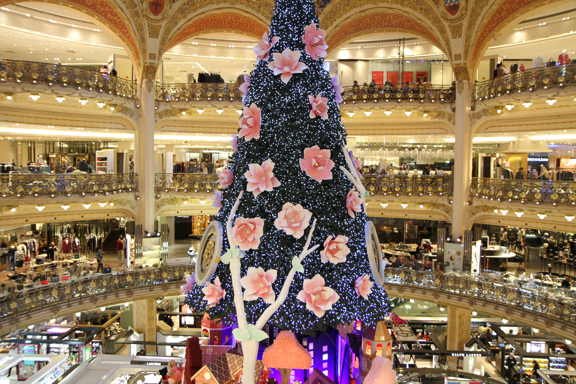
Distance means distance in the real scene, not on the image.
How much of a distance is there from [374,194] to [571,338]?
24.7ft

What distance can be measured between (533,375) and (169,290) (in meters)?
10.9

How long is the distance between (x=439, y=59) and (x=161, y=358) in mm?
16143

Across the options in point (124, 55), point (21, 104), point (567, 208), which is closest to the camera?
point (567, 208)

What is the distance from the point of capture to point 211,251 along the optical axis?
5.24m

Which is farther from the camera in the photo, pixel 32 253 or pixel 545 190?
pixel 32 253

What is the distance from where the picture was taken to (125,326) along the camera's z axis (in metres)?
14.4

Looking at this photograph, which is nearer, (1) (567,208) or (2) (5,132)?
(1) (567,208)

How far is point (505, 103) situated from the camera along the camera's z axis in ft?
43.7

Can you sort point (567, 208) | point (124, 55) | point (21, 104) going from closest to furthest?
point (567, 208), point (21, 104), point (124, 55)

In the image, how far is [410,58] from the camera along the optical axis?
18.0 m

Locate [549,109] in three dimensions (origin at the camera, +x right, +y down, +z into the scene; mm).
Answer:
(9113, -2873, 13922)

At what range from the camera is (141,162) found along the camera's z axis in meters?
15.1

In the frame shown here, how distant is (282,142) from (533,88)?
428 inches

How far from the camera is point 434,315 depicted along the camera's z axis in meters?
15.1

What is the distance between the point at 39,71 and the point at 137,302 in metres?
8.10

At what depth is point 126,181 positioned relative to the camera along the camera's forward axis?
14.7 metres

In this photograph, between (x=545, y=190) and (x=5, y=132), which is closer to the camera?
(x=545, y=190)

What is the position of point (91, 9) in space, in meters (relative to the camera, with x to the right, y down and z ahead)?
(-6.81, -6.34, 13.88)

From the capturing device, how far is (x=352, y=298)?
15.8 feet

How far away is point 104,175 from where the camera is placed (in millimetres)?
13883

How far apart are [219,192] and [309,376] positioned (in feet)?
8.70

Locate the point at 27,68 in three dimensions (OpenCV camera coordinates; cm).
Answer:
(-786, -374, 1207)
